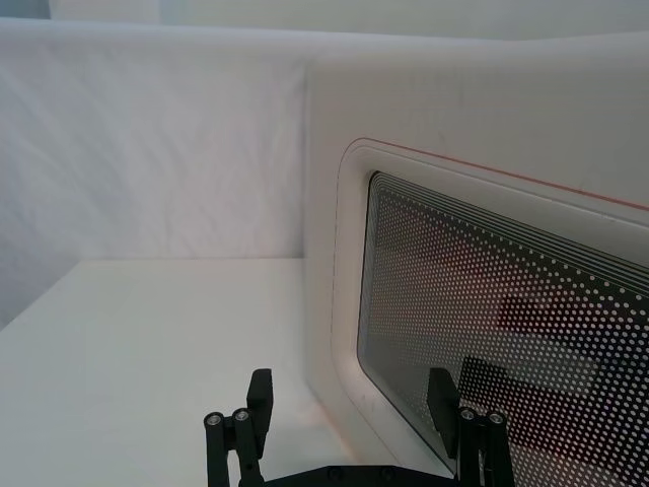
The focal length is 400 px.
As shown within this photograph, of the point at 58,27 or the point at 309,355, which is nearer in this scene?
the point at 309,355

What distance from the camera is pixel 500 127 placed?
0.432 feet

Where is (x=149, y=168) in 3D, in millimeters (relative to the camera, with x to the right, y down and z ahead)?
(-228, -96, 513)

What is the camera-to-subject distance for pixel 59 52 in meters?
0.447

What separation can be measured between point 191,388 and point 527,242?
31.1 centimetres

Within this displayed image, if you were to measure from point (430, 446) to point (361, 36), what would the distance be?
45.4 cm

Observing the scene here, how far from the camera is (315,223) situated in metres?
0.260

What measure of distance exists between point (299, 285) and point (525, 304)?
1.283ft

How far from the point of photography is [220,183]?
1.746 feet

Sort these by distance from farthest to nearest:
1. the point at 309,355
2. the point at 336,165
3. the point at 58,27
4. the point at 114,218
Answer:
1. the point at 114,218
2. the point at 58,27
3. the point at 309,355
4. the point at 336,165

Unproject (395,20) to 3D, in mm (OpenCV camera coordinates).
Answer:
(98, -322, 576)

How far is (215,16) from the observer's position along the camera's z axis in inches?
21.81

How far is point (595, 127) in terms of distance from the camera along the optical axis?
0.105 meters

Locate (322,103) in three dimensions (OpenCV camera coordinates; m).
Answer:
(-0.003, -0.079, 0.227)

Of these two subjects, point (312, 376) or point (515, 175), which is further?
point (312, 376)

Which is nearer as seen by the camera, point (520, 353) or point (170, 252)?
point (520, 353)

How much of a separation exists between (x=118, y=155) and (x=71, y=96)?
0.263ft

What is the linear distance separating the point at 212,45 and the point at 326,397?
0.398 metres

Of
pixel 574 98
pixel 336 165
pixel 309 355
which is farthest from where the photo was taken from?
pixel 309 355

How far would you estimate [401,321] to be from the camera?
21.6 cm

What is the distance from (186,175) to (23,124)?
0.191 m

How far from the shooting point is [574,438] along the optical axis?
13.3cm

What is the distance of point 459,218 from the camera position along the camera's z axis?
166 mm
